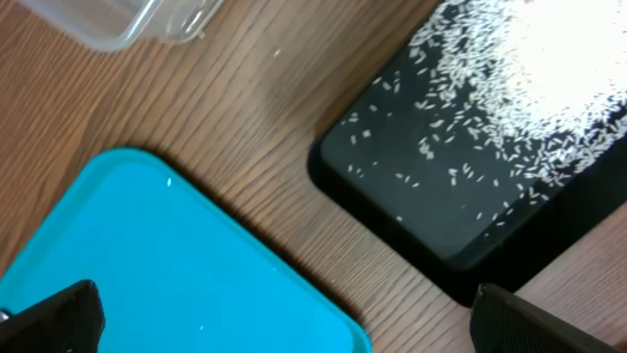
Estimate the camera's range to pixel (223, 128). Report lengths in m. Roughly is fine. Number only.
0.31
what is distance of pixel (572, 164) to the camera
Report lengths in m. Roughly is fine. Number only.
0.31
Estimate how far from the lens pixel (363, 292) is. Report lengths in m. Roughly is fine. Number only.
0.35
